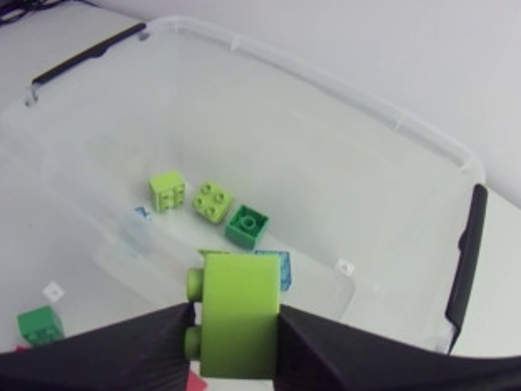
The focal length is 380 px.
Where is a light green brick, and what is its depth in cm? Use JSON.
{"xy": [242, 311], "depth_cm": 8.5}
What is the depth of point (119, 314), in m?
0.315
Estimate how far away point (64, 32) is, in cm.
62.0
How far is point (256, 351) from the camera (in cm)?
8.4
